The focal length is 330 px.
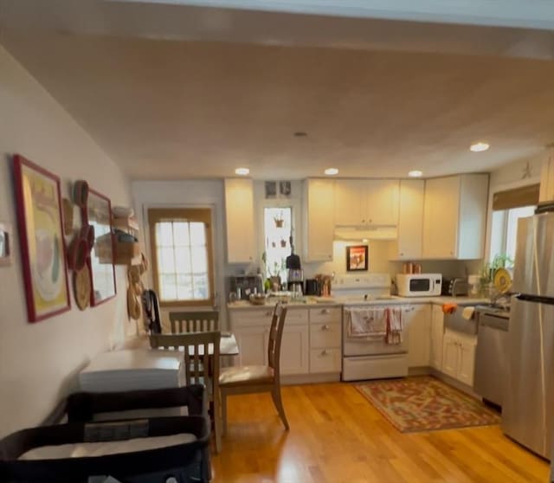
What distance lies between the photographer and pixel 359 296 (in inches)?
158

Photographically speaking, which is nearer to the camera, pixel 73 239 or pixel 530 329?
pixel 73 239

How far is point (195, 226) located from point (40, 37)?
9.20 feet

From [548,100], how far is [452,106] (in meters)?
0.49

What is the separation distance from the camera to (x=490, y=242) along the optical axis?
365 cm

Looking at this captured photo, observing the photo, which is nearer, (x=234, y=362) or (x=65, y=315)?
(x=65, y=315)

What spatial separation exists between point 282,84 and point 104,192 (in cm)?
176

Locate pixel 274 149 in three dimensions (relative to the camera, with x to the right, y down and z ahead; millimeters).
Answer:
(-17, -724, 2566)

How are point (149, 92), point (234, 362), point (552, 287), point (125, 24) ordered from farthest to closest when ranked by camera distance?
point (234, 362) > point (552, 287) > point (149, 92) > point (125, 24)

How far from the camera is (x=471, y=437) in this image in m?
2.55

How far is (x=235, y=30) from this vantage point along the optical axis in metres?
0.88

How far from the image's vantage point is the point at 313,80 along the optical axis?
1444 millimetres

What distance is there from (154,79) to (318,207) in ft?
8.67

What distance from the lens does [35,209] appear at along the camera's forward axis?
53.5 inches

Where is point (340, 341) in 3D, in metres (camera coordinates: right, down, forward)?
(0.70, 1.11, 3.62)

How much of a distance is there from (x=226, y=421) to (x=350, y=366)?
151cm

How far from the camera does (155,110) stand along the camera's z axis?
5.71 feet

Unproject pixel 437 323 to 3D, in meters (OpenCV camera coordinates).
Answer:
(1.78, 0.91, 3.62)

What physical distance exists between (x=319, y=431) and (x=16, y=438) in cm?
214

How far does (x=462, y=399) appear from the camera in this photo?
3150mm

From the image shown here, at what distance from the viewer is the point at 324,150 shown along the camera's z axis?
2621 millimetres

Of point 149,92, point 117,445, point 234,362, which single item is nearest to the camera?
point 117,445

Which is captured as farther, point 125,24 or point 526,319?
point 526,319
